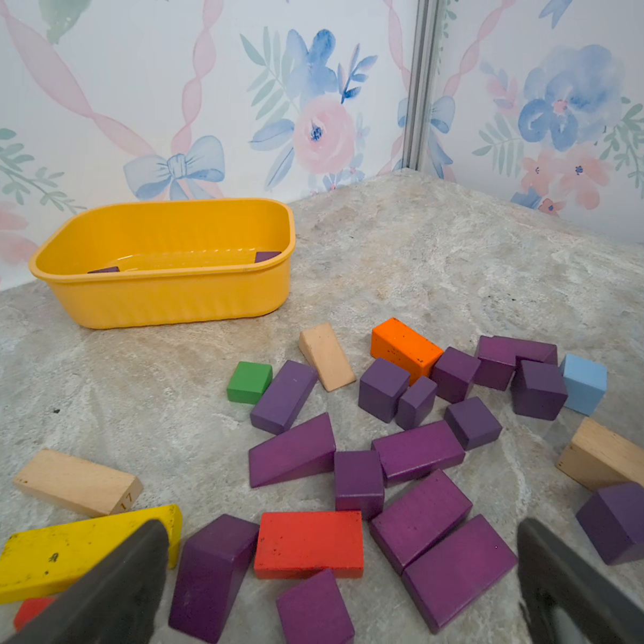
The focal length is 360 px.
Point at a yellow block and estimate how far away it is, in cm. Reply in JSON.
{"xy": [48, 555], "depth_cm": 19.7}
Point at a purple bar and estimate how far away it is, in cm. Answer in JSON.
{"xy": [470, 560], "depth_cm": 19.9}
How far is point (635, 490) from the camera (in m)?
0.214
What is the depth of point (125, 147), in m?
0.462
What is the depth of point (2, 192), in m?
0.402
